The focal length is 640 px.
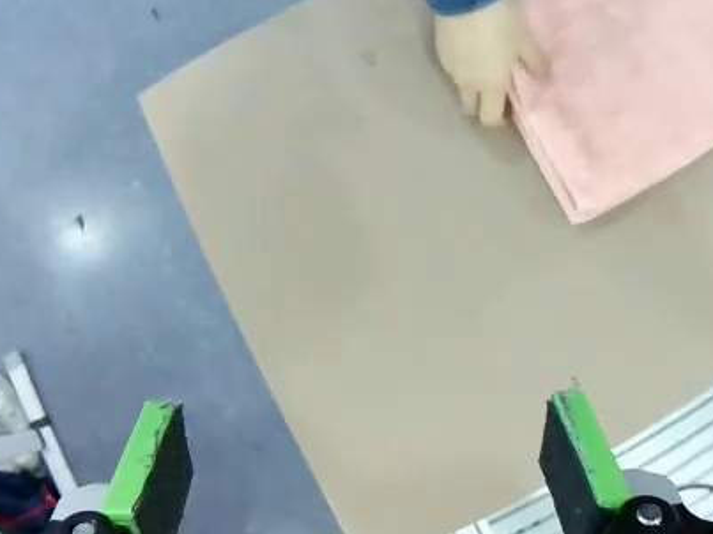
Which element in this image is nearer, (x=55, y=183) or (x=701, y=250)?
(x=701, y=250)

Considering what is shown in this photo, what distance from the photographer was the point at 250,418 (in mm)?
1593

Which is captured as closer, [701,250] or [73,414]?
[701,250]

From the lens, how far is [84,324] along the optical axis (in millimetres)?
1652

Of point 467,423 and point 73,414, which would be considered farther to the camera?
point 73,414

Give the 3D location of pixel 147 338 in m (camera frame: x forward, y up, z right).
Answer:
(1.630, -0.192, -0.550)

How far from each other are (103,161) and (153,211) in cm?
21.5

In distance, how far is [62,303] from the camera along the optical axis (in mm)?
1662

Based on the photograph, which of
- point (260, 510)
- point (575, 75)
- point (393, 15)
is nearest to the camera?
point (575, 75)

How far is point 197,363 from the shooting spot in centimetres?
161.2

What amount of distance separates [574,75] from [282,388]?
45.4 centimetres

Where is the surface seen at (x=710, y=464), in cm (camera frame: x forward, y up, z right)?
(74.3, -27.0, 47.1)

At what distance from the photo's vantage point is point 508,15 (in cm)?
55.8

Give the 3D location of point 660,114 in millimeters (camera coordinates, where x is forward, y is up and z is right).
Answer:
(617, 160, 324)

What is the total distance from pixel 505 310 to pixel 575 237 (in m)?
0.11

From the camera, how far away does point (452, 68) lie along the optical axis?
23.58 inches

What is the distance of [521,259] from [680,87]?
259mm

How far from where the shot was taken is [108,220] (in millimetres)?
1655

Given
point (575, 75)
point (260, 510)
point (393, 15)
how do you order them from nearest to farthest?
point (575, 75) < point (393, 15) < point (260, 510)

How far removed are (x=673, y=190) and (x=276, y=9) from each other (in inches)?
50.75

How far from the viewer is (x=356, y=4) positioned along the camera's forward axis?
69.3cm

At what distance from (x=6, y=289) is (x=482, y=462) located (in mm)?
1560

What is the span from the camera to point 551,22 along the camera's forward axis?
0.64 metres
